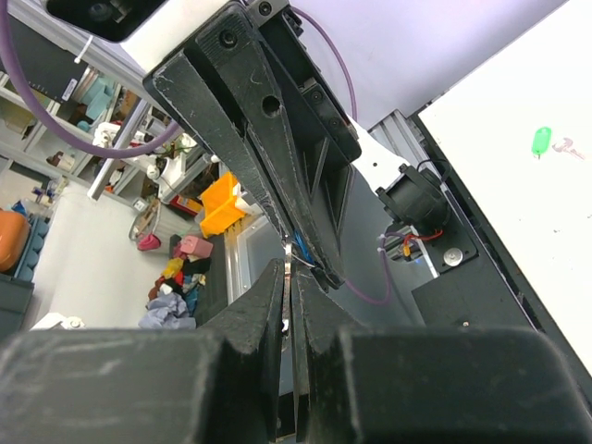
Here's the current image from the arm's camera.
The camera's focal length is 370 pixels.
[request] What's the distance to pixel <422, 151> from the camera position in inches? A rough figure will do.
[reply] Roughly 28 inches.
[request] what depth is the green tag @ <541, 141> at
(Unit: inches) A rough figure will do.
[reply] Roughly 22 inches.
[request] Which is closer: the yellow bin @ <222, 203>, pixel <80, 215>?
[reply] The yellow bin @ <222, 203>.
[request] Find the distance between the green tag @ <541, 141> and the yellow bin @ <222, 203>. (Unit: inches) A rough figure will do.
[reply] Roughly 30 inches.
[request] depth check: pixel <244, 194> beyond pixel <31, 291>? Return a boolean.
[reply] False
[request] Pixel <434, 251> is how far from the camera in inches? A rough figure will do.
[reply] Roughly 24 inches.
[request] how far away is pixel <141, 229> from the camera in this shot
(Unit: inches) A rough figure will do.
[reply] Roughly 106 inches.
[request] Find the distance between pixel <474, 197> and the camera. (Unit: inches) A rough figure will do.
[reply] Roughly 24 inches.
